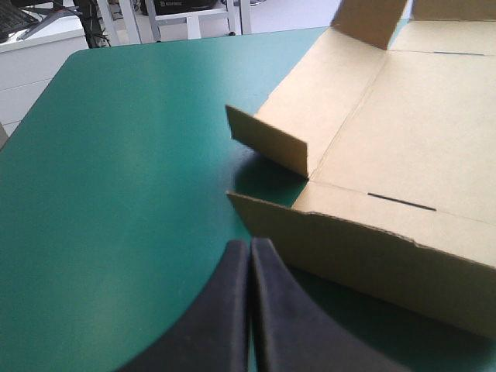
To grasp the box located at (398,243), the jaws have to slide right.
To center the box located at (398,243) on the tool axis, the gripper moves 8.9 centimeters right and 5.0 centimeters down.
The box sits 22.6 centimeters from the camera.
